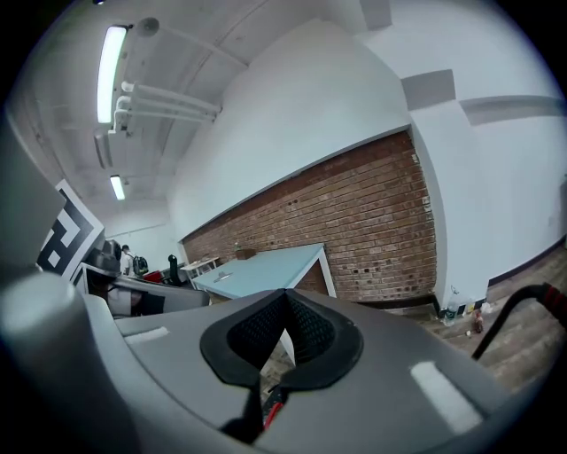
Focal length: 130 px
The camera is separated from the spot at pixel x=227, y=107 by 1.36 meters.
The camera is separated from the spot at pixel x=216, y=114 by 1.49 meters.
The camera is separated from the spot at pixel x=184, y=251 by 3.85 meters.
